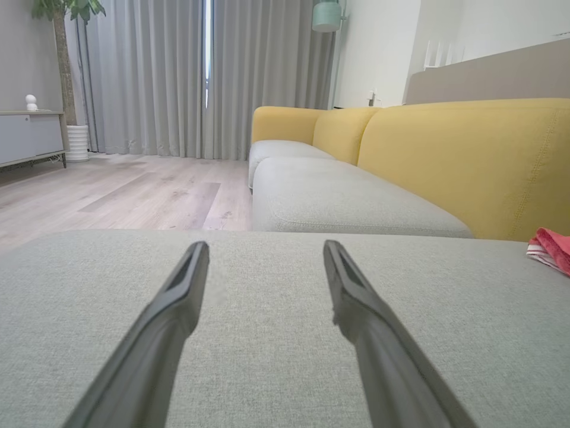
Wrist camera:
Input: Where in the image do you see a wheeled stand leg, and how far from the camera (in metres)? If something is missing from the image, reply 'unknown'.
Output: unknown
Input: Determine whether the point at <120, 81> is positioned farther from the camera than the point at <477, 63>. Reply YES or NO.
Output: YES
